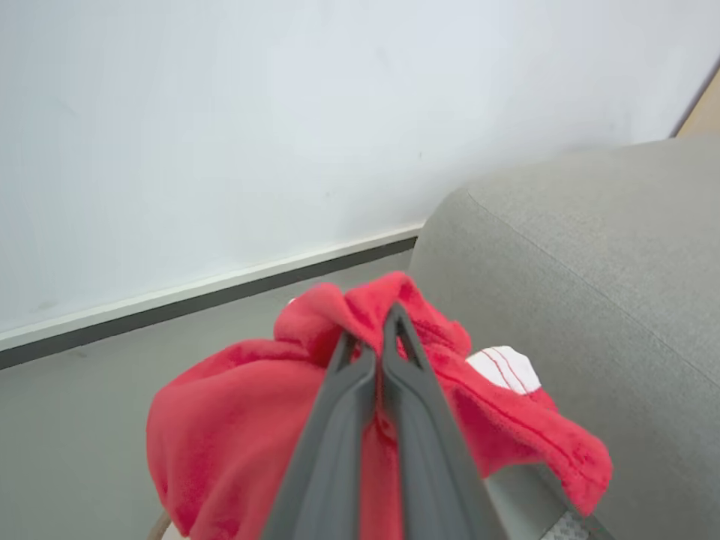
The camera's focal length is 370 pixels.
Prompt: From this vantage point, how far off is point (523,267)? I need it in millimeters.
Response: I'd say 443 mm.

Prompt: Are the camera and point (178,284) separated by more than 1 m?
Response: no

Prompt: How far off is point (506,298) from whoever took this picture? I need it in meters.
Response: About 0.457 m from the camera.

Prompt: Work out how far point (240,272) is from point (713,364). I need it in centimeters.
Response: Somewhere around 68.1 cm.

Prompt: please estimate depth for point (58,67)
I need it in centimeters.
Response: It's roughly 39.9 cm from the lens.

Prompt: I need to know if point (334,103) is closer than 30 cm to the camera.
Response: no

